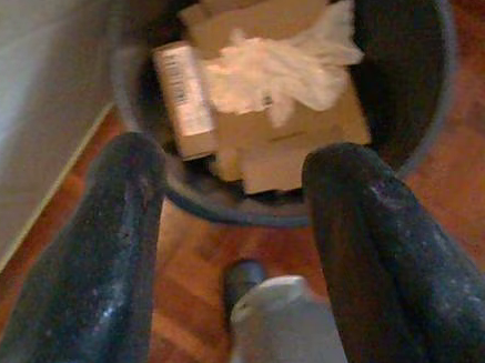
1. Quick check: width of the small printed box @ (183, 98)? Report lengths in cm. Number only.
4
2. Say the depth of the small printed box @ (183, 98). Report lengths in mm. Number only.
470
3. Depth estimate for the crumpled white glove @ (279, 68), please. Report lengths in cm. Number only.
47
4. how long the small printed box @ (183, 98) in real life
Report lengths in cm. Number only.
12
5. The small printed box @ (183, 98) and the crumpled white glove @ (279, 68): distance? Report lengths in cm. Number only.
11
